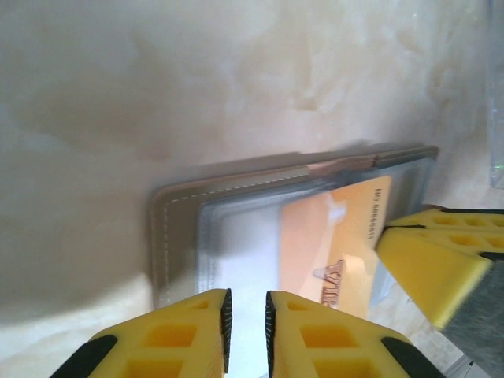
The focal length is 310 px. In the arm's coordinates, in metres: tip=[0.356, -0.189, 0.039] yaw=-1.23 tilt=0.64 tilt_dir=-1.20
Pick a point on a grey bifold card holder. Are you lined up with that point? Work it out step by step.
Grey bifold card holder: at (201, 220)
Where the gripper would land if lowered vertically: (218, 273)
Offset right in the picture ≈ -0.004 m
Offset up in the picture ≈ 0.022 m
Picture right, in the arm's axes = (cos(yaw), sin(yaw)) = (cos(-1.23), sin(-1.23)) = (0.334, -0.942)
Picture up, in the arm's axes = (-sin(yaw), cos(yaw)) = (0.942, 0.334)
Move = offset right · picture right + offset up · picture up = -0.004 · (0.334, -0.942) + 0.022 · (0.942, 0.334) = (0.019, 0.011) m
New position = tip + move = (0.356, -0.189) + (0.019, 0.011) = (0.375, -0.178) m
Length of the move = √(0.019² + 0.011²) = 0.022 m
Lined up (within 0.02 m)? 0.022 ≥ 0.02, so no
